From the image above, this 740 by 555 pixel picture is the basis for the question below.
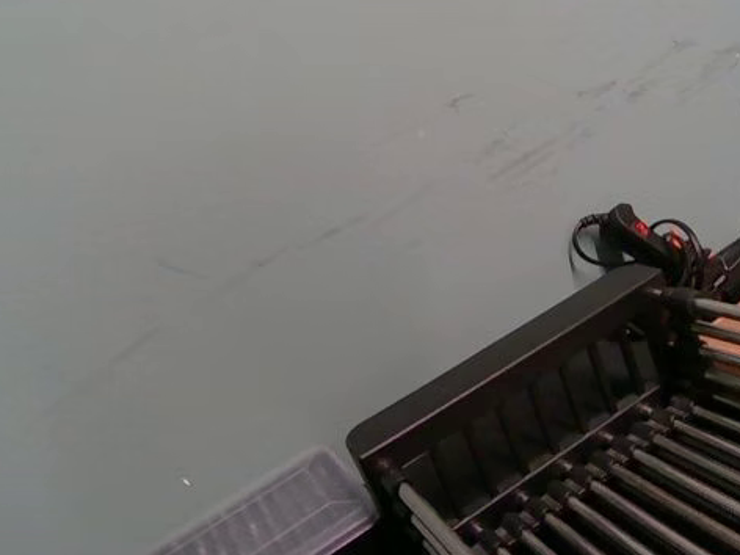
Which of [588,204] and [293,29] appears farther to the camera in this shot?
[588,204]

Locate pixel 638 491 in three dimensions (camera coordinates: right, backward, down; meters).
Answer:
(0.150, -0.355, 0.120)

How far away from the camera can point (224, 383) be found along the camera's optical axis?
0.42 m

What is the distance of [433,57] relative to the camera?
41.2 cm

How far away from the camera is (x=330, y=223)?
0.41 m

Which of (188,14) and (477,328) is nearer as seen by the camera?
(188,14)

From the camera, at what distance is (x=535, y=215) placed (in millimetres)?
475

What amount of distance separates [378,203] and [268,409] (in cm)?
16.1

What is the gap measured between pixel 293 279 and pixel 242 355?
0.199 feet

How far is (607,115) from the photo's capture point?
18.82 inches

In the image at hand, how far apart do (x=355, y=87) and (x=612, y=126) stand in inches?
8.56

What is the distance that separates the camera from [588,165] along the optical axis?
483 millimetres

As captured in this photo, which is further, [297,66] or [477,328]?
[477,328]

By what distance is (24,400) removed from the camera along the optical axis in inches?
14.93

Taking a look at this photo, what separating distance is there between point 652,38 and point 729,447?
0.31 meters

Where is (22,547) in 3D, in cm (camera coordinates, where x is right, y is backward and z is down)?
(-22.3, -40.4, 17.4)

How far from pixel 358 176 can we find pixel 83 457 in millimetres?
252

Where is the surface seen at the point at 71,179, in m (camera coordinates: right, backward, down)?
(-0.173, -0.355, -0.057)

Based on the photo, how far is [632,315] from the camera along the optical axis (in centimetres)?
40.1

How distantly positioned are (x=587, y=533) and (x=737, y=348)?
141mm

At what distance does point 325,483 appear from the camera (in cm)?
42.4
